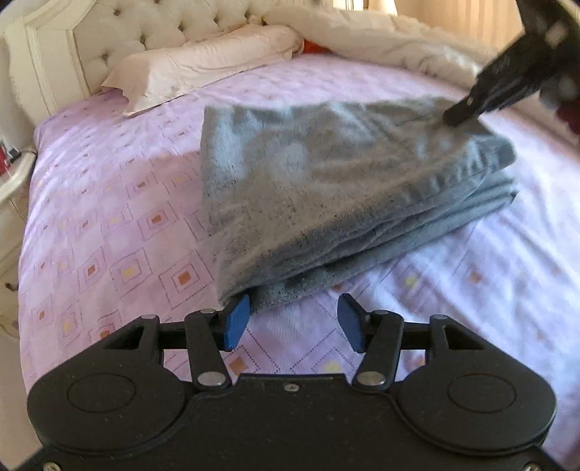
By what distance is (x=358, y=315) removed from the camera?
0.101 m

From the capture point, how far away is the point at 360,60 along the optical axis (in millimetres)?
697

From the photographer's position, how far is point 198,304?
6.47 inches

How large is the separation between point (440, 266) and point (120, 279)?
24.7 centimetres

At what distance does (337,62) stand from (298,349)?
79.8 cm

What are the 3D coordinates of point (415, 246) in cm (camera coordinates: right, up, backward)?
(8.8, -0.7, -18.2)

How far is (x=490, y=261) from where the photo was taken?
0.563 feet

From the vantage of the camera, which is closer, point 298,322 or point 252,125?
point 298,322

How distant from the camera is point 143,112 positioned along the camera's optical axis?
491mm

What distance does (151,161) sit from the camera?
313 mm

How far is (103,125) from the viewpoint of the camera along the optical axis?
0.496 m

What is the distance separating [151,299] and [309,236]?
12.1 centimetres

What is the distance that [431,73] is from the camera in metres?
0.585

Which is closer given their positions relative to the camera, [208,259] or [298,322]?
[298,322]

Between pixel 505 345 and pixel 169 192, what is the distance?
0.319 metres

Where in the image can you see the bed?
(109, 225)

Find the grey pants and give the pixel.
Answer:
[348,181]

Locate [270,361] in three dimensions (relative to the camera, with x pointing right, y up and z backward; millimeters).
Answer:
(-13, -66, -134)

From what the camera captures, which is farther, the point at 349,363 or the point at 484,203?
the point at 484,203
